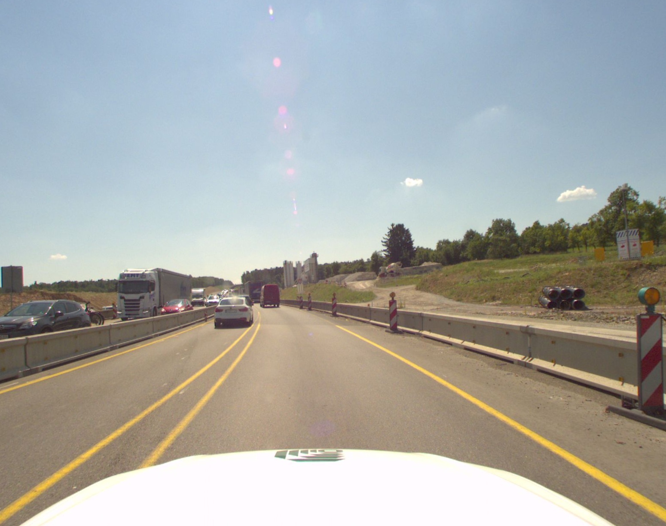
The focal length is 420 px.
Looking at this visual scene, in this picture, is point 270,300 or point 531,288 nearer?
point 531,288

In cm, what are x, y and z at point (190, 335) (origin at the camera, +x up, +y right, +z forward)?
(-296, -589, 1652)

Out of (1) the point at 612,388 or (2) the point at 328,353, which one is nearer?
(1) the point at 612,388

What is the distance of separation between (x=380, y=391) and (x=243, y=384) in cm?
238

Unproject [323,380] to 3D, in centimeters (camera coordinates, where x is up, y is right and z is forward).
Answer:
(-206, -18, 725)

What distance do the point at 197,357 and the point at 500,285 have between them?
3816 cm

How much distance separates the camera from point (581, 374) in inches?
260

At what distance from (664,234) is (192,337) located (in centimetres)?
9486

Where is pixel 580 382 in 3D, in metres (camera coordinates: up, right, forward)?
(-1.86, 3.82, 6.68)

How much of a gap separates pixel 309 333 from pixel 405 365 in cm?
810

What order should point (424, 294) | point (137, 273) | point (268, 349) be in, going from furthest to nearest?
point (424, 294) → point (137, 273) → point (268, 349)

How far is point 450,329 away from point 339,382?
5704mm

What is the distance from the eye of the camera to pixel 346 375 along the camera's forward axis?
770 centimetres

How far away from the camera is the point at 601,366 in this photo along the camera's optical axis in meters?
6.28

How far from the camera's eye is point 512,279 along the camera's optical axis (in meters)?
45.8

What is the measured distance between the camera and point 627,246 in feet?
123

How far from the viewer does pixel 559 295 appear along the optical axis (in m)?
30.2

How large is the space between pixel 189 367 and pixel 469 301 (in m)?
38.0

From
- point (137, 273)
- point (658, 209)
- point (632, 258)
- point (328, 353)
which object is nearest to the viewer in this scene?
point (328, 353)

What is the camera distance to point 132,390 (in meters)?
6.68

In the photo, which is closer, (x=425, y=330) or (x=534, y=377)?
(x=534, y=377)

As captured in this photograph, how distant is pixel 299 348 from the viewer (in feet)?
38.3

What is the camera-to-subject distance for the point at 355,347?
11.5 metres
